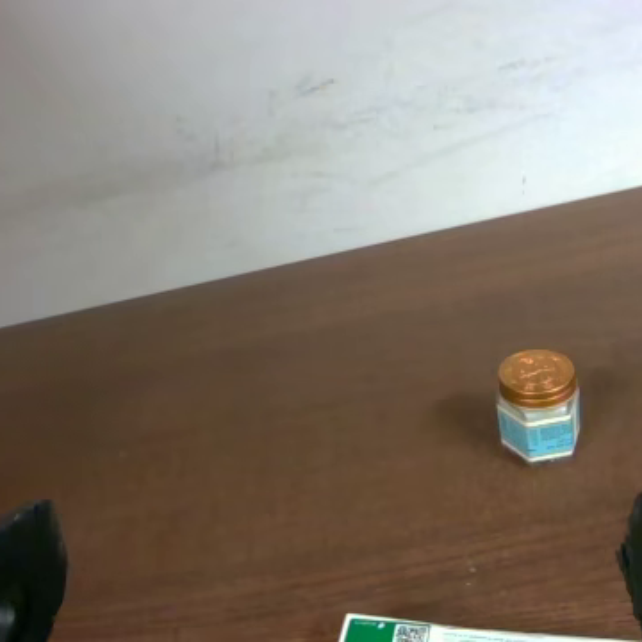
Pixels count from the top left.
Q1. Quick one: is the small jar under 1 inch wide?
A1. No.

